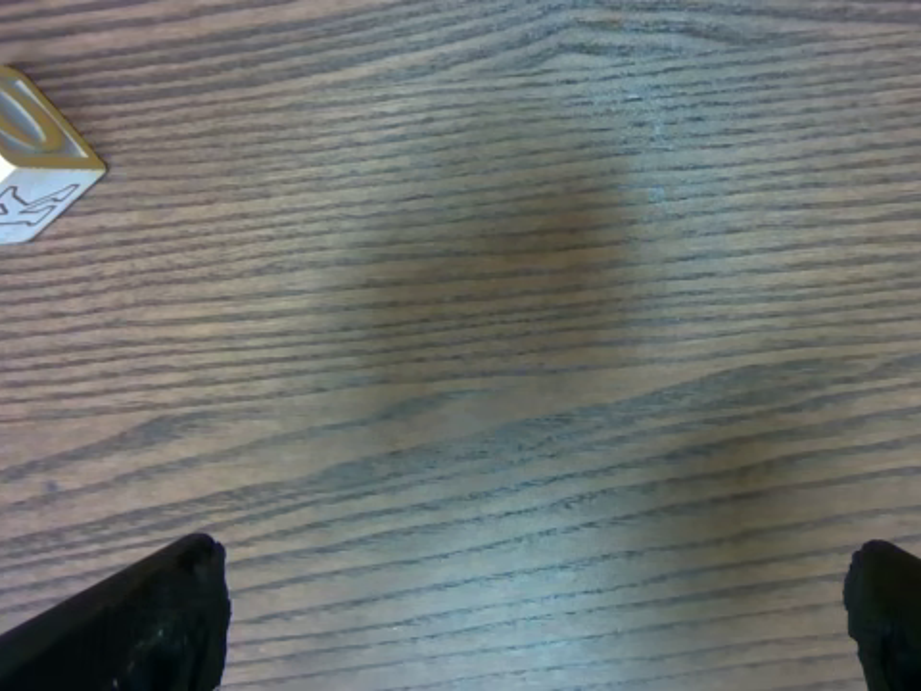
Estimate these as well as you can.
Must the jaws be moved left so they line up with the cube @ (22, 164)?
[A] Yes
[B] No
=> A
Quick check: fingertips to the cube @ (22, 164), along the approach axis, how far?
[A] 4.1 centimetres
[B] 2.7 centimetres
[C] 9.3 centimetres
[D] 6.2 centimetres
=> D
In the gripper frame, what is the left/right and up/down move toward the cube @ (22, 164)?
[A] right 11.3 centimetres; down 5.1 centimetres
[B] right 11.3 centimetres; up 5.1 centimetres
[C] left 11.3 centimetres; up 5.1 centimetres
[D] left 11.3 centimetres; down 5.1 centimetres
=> C
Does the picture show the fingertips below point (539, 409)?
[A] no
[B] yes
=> B
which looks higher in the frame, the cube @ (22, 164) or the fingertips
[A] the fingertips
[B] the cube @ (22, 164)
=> B
